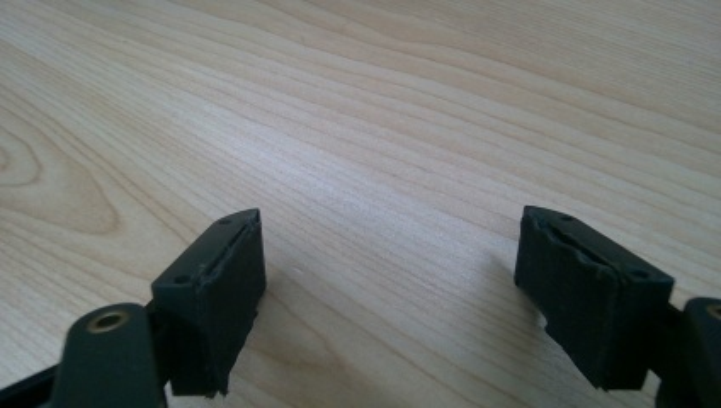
is the point at 102,148 nearer to camera compared to the point at 493,303
No.
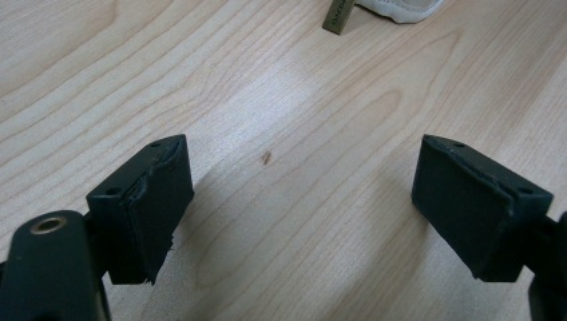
is the point at 292,59 nearer to camera compared to the point at 72,171
No.
